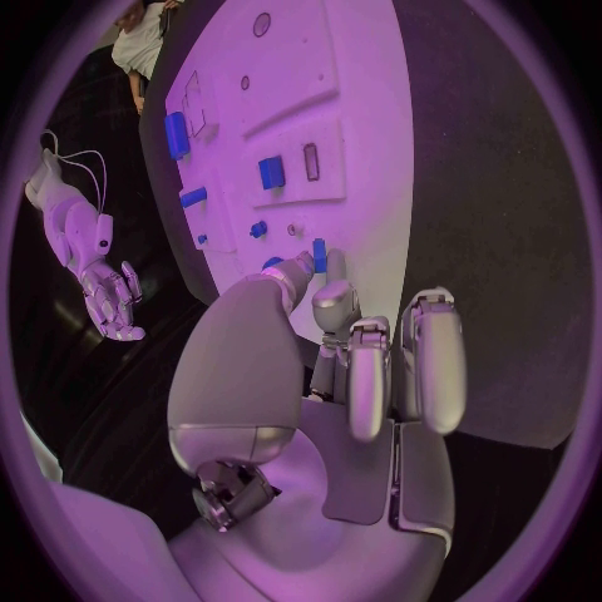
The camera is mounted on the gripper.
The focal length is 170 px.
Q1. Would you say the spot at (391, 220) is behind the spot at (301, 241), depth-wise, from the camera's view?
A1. No.

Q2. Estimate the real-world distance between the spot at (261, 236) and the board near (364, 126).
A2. About 15.6 cm apart.

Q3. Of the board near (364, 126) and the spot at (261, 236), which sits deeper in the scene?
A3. I'd go with the spot at (261, 236).

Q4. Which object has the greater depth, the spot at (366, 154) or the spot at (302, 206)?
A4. The spot at (302, 206) is the more distant one.

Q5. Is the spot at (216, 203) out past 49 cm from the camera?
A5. No.

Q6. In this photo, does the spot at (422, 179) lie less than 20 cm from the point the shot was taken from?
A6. Yes.

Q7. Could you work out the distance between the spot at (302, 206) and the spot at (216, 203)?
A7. Around 14.2 cm, point to point.

